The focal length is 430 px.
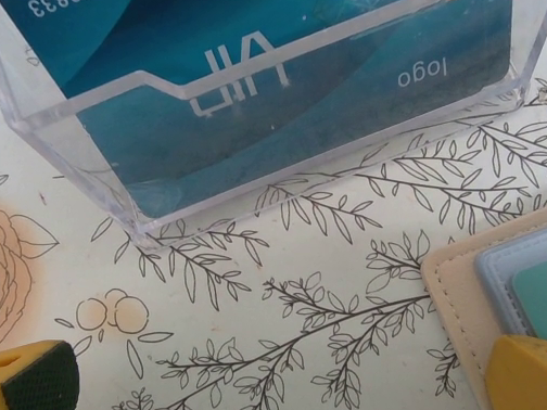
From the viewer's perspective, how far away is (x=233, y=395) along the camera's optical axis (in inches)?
4.05

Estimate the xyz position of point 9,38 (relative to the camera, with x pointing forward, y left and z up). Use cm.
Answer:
(7.3, 4.6, 2.9)

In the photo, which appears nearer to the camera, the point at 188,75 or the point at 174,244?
the point at 188,75

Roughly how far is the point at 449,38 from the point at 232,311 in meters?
0.08

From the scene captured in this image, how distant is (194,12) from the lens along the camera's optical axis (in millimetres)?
77

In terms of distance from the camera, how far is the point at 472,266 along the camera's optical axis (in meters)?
0.10

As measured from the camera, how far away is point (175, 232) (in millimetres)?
111

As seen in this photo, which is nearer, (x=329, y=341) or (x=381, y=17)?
(x=381, y=17)

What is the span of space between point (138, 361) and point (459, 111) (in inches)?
4.06

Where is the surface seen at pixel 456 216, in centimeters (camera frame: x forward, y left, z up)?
(10.5, -4.5, -0.3)

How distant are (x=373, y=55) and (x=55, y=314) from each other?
0.10 metres

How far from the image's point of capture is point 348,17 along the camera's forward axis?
0.08 m

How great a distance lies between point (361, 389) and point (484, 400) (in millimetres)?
28

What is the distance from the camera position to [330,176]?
0.11m

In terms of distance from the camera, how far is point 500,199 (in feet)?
0.34

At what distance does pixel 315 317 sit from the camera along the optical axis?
0.342 ft

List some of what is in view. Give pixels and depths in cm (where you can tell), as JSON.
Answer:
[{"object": "flowery table", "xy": [288, 299], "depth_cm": 10.5}, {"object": "clear box", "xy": [288, 103]}]
